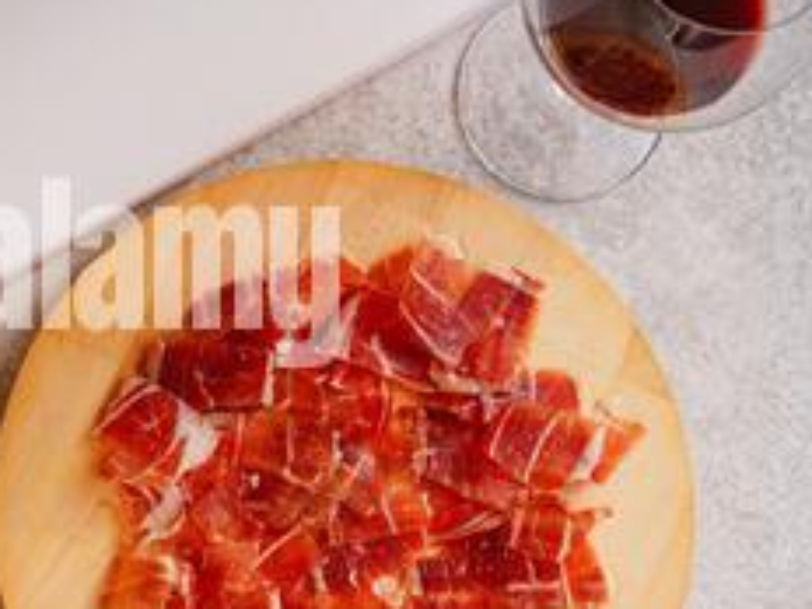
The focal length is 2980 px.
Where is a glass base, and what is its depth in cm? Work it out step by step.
Position in the image: (537, 124)
Edge pixels: (463, 54), (610, 190)
Apparent size = √((610 − 463)² + (190 − 54)²) = 200 px
Real size ≈ 7.0 cm
Depth = focal length × real size ÷ apparent size = 2980 × 7.0 ÷ 200 = 104.3 cm
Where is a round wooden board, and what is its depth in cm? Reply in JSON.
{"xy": [85, 512], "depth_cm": 101.0}
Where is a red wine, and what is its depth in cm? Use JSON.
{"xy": [652, 5], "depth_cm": 91.8}
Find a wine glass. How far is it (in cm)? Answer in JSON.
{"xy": [656, 1], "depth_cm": 91.8}
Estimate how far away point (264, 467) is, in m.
1.014
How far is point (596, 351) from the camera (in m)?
1.025
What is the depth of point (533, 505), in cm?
101.6
